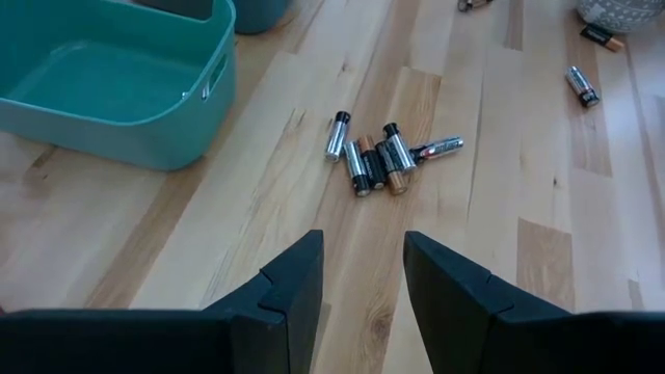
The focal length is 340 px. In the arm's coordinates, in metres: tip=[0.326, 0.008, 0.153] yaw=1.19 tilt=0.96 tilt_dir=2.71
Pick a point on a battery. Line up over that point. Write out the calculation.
Battery: at (587, 97)
Spot straight below the gripper: (334, 339)
Offset right in the picture ≈ 0.264 m
Offset up in the picture ≈ 0.235 m
Picture right, in the arm's axes = (cos(yaw), sin(yaw)) = (cos(1.19), sin(1.19)) = (0.372, 0.928)
Picture up, in the arm's axes = (-sin(yaw), cos(yaw)) = (-0.928, 0.372)
Move = offset right × picture right + offset up × picture up = 0.264 × (0.372, 0.928) + 0.235 × (-0.928, 0.372) = (-0.120, 0.332) m
Goal = tip + move = (0.326, 0.008) + (-0.120, 0.332) = (0.206, 0.340) m
Distance to move = √((-0.120)² + 0.332²) = 0.353 m
Lined up before the move (within 0.02 m)? 0.353 ≥ 0.02, so no
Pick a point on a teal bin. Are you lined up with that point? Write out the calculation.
Teal bin: at (118, 69)
Spot straight below the gripper: (334, 339)
Offset right in the picture ≈ -0.212 m
Offset up in the picture ≈ 0.232 m
Picture right, in the arm's axes = (cos(yaw), sin(yaw)) = (cos(1.19), sin(1.19)) = (0.372, 0.928)
Picture up, in the arm's axes = (-sin(yaw), cos(yaw)) = (-0.928, 0.372)
Move = offset right × picture right + offset up × picture up = -0.212 × (0.372, 0.928) + 0.232 × (-0.928, 0.372) = (-0.294, -0.110) m
Goal = tip + move = (0.326, 0.008) + (-0.294, -0.110) = (0.032, -0.102) m
Distance to move = √((-0.294)² + (-0.110)²) = 0.314 m
Lined up (within 0.02 m)? 0.314 ≥ 0.02, so no
